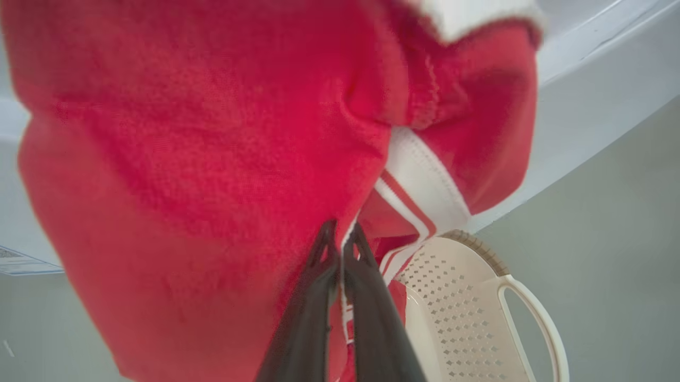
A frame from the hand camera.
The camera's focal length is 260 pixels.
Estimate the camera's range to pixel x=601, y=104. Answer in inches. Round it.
approximately 6 in

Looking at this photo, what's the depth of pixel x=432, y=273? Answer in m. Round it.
approximately 0.28 m

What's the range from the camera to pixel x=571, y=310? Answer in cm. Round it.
approximately 38 cm

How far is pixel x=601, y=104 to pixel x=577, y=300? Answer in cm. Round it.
approximately 40 cm

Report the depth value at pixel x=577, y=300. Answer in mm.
approximately 390 mm

